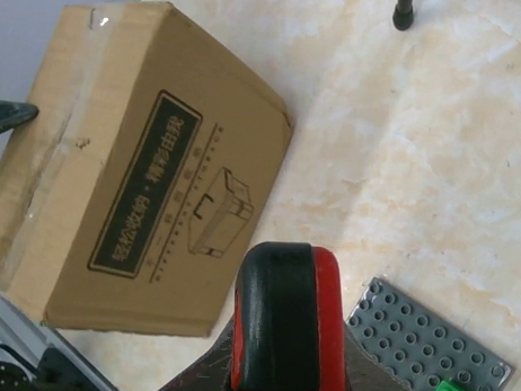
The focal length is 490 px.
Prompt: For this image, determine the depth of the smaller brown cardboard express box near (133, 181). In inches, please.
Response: about 14.5 inches

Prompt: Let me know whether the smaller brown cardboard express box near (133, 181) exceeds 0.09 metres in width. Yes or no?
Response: yes

